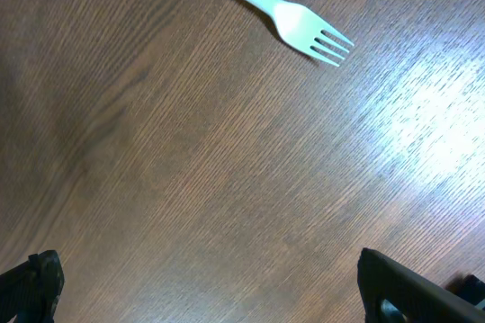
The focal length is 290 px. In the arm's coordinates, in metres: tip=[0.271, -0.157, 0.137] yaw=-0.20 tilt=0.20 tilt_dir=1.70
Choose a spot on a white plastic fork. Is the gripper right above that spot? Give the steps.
White plastic fork: at (301, 27)
Where the gripper would land: (215, 160)
Gap right in the picture ≈ 0.059 m
Gap up in the picture ≈ 0.099 m
Picture right, in the arm's axes = (cos(yaw), sin(yaw)) = (cos(-0.20), sin(-0.20)) = (0.980, -0.199)
Picture up, in the arm's axes = (-sin(yaw), cos(yaw)) = (0.199, 0.980)
Move = gap right · picture right + gap up · picture up = 0.059 · (0.980, -0.199) + 0.099 · (0.199, 0.980) = (0.078, 0.085) m
Target = tip + move = (0.271, -0.157) + (0.078, 0.085) = (0.349, -0.072) m
Distance to move = √(0.078² + 0.085²) = 0.115 m
Lined up (within 0.02 m)? 0.115 ≥ 0.02, so no
